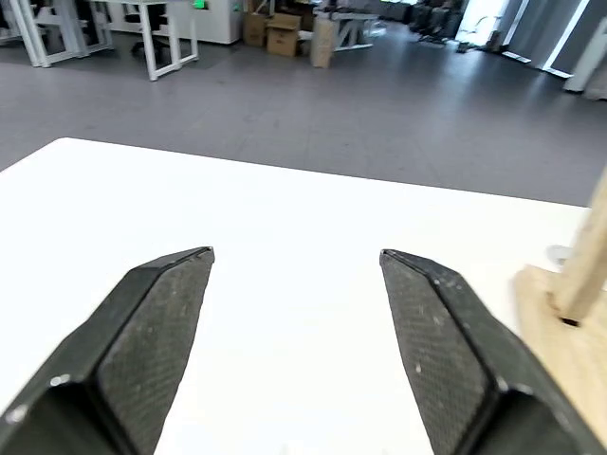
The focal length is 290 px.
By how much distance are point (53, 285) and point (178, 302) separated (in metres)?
0.233

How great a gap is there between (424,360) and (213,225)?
0.275 meters

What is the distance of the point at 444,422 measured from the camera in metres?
0.061

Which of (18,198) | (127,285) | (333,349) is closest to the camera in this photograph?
(127,285)

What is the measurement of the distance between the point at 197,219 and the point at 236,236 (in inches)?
1.99

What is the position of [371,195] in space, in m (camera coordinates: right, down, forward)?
(0.091, -0.063, 0.386)

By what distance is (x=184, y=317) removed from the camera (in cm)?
7.9

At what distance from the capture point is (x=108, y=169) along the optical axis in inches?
14.33

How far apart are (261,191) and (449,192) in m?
0.267

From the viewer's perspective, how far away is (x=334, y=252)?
298 mm

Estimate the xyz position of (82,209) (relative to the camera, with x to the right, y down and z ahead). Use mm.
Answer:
(-233, -34, 304)

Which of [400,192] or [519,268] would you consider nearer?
[519,268]

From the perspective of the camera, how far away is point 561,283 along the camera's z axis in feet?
0.823

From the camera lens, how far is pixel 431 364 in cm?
6.6

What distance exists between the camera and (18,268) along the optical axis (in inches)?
9.51

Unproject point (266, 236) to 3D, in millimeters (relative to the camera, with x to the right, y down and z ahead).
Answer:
(-40, -6, 305)

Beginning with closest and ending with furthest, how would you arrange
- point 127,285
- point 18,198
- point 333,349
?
1. point 127,285
2. point 333,349
3. point 18,198

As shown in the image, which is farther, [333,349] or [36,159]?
[36,159]

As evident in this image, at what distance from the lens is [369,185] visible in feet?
1.324

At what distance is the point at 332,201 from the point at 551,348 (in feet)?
0.826

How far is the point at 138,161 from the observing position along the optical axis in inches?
15.17

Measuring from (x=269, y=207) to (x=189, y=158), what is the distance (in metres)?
0.154

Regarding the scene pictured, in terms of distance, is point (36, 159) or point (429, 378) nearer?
point (429, 378)
